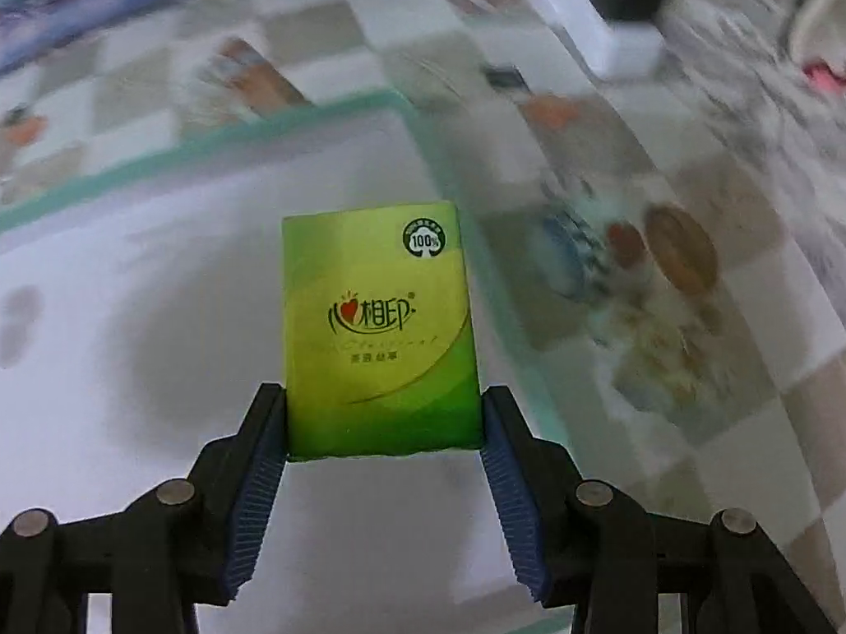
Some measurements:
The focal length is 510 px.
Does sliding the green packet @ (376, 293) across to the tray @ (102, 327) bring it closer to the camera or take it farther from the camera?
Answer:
Farther
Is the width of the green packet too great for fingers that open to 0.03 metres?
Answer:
Yep
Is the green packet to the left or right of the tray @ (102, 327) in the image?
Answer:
Right
